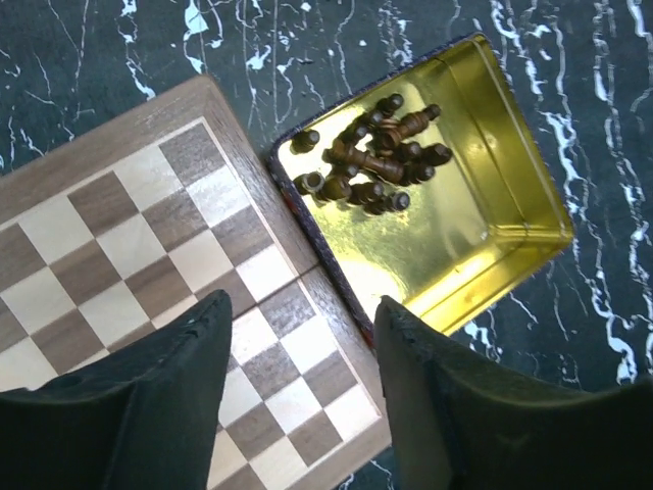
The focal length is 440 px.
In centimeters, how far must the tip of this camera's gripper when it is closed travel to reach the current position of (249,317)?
14.8

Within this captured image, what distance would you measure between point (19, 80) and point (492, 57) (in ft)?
1.006

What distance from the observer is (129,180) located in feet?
0.865

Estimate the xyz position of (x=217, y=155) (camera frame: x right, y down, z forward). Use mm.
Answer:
(-69, -57, 279)

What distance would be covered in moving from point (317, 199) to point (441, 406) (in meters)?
0.254

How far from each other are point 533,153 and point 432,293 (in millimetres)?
125

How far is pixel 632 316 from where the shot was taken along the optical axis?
0.423 m

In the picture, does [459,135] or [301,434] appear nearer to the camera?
[301,434]

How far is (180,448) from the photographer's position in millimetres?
87

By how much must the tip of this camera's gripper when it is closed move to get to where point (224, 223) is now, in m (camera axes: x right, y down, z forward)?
(-0.057, -0.033, 0.132)

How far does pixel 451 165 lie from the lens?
1.153 feet

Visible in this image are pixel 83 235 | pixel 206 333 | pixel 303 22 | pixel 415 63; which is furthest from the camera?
pixel 303 22

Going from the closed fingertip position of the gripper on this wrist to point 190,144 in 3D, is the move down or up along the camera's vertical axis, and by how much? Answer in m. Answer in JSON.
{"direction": "up", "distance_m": 0.082}

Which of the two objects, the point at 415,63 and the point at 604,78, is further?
the point at 604,78

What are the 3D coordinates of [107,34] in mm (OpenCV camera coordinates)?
(-142, -136, 279)

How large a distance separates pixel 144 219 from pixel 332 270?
12.1cm

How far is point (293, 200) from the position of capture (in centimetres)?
27.7

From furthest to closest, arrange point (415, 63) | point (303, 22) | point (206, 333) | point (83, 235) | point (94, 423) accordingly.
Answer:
point (303, 22)
point (415, 63)
point (83, 235)
point (206, 333)
point (94, 423)

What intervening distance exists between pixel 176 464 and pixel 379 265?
0.264 metres

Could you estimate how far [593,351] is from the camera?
1.347 ft

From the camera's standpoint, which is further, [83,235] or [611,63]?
[611,63]

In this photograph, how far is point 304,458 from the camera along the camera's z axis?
30.4 centimetres

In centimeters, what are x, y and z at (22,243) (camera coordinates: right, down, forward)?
(-17.7, -0.1, 24.7)

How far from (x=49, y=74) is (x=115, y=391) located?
282 millimetres

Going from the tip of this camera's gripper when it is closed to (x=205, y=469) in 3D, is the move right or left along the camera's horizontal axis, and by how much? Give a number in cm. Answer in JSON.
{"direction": "left", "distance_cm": 2.2}

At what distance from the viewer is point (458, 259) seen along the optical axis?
1.173 feet

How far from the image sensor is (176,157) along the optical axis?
10.67 inches
